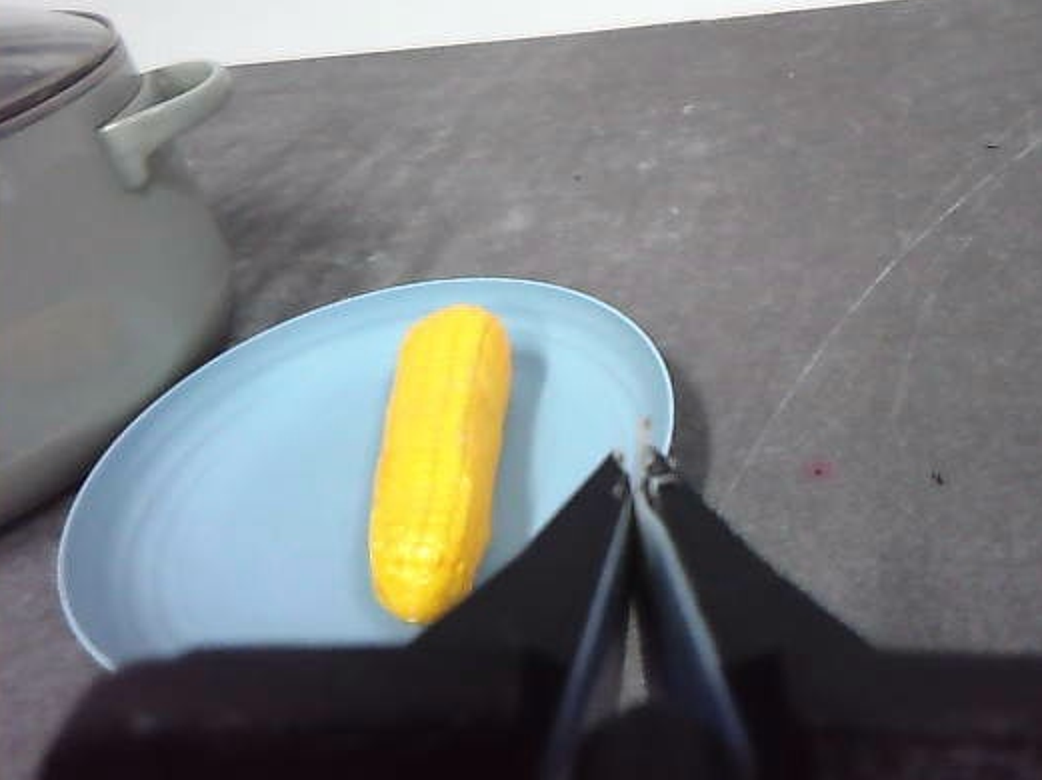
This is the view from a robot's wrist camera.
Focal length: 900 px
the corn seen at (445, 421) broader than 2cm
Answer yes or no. yes
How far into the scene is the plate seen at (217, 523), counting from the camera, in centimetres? 30.9cm
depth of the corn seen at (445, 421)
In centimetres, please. 28.9cm
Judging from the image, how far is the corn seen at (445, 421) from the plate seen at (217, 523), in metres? 0.092m
